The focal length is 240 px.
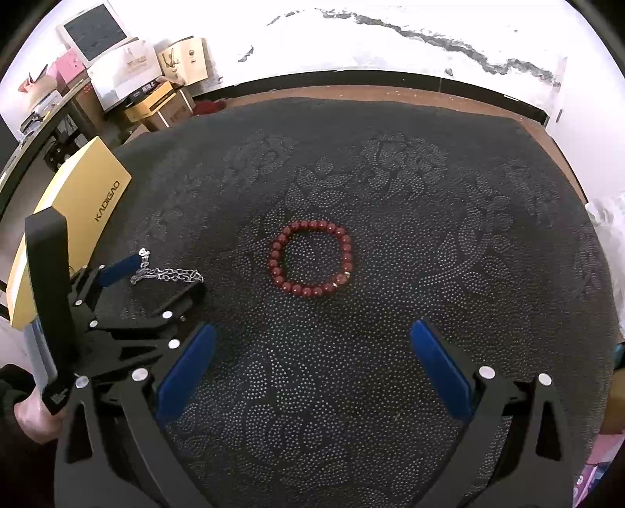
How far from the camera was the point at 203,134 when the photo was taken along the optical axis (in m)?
0.31

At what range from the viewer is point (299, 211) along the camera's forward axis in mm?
205

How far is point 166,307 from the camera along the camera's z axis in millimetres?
143

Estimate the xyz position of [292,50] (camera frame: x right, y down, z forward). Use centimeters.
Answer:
(-12.6, -120.8, 102.1)

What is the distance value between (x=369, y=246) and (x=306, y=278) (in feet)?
0.17

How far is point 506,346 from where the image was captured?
0.12m

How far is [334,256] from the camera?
0.591 ft

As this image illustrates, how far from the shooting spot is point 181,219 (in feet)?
0.76

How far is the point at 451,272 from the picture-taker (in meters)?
0.16

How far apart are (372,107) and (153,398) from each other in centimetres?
35.3

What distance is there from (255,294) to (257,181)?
12.1 centimetres

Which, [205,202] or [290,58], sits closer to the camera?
[205,202]

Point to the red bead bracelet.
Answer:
[311, 259]

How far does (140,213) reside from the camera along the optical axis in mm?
256

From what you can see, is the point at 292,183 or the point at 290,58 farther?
the point at 290,58

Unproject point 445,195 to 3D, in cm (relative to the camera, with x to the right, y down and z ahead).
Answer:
(11.8, -5.5, 18.9)

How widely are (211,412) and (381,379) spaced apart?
0.12m

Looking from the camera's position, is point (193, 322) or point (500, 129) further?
point (500, 129)
